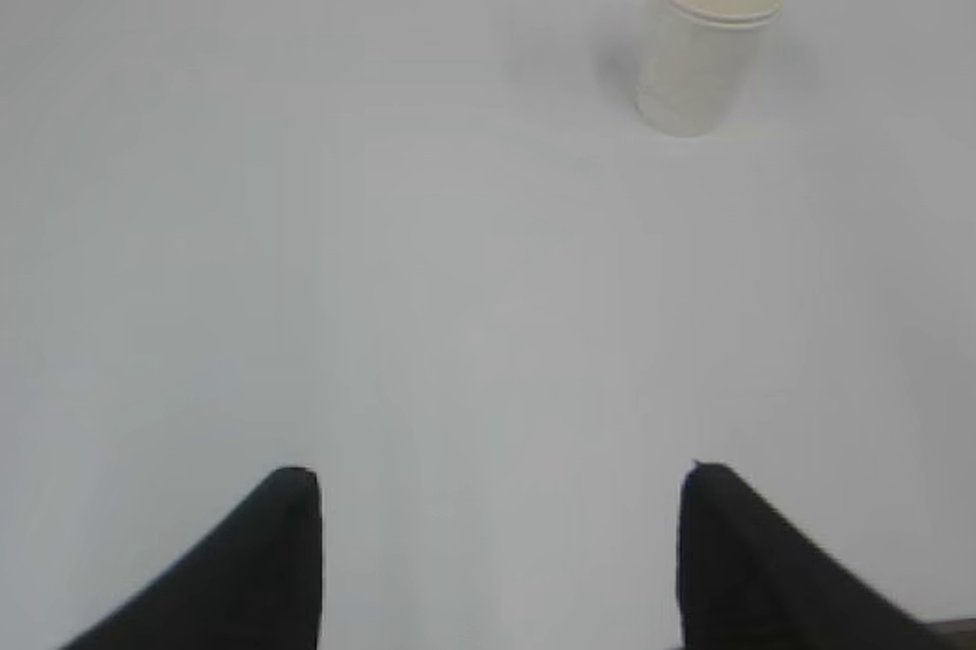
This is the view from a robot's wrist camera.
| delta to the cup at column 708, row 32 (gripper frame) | right 0.105 meters, then up 0.030 meters, then forward 0.366 meters |
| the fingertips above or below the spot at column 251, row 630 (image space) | above |
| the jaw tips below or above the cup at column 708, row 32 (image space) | below |
